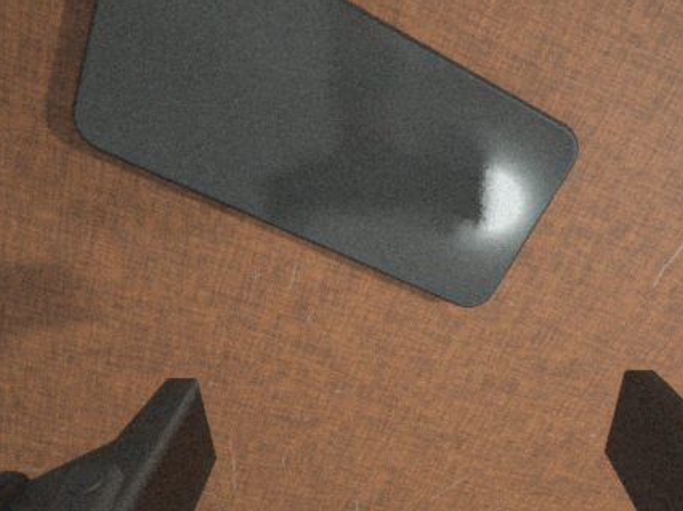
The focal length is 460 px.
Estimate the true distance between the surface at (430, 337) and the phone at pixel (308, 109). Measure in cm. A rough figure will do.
approx. 10 cm

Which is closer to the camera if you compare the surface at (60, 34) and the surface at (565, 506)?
the surface at (60, 34)

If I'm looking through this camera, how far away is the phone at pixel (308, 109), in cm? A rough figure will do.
approx. 15 cm

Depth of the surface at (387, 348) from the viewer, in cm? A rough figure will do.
approx. 19 cm

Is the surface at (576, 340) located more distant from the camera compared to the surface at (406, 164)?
yes

